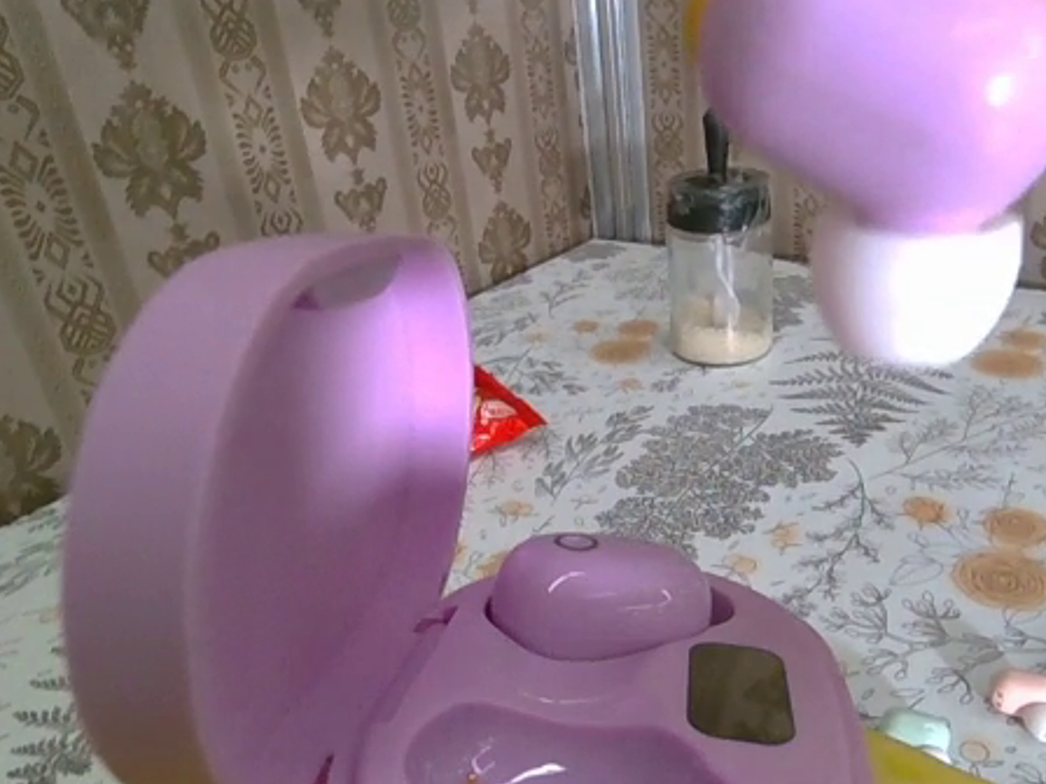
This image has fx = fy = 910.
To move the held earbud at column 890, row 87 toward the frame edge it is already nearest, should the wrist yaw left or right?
left

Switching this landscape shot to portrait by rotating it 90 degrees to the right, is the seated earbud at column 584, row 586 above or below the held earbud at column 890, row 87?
above

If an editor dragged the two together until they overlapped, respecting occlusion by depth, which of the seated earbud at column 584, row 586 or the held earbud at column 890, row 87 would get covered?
the seated earbud

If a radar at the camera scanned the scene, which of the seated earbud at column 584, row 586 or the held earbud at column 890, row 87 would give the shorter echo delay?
the held earbud

